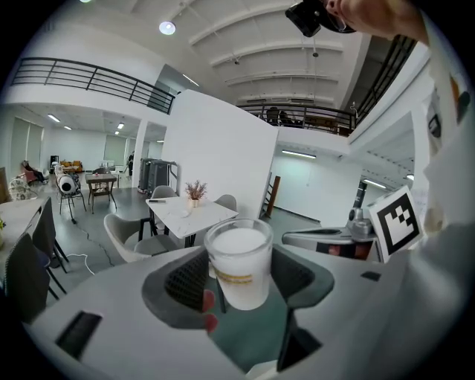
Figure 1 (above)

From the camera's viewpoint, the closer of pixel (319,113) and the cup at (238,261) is the cup at (238,261).
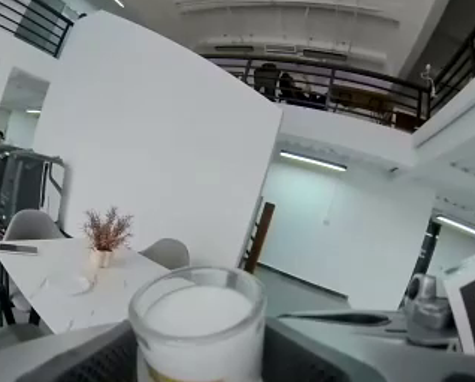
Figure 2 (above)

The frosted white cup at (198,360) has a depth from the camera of 0.06m.
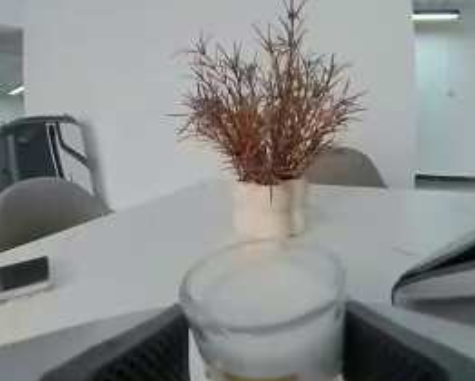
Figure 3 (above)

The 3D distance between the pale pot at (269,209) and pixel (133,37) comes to 2.07m.
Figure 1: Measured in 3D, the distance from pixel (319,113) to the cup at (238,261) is 4.21m.
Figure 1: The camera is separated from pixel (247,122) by 1.96m.
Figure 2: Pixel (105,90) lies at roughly 2.48m from the camera.
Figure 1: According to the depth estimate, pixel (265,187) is 1.92m from the camera.
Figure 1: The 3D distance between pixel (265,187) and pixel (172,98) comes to 4.77m.
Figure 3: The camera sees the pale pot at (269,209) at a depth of 0.33m.
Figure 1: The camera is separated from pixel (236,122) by 2.08m.
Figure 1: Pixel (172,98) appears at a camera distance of 3.26m.
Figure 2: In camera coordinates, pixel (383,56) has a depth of 5.19m.
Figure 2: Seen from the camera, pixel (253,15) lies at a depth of 5.32m.
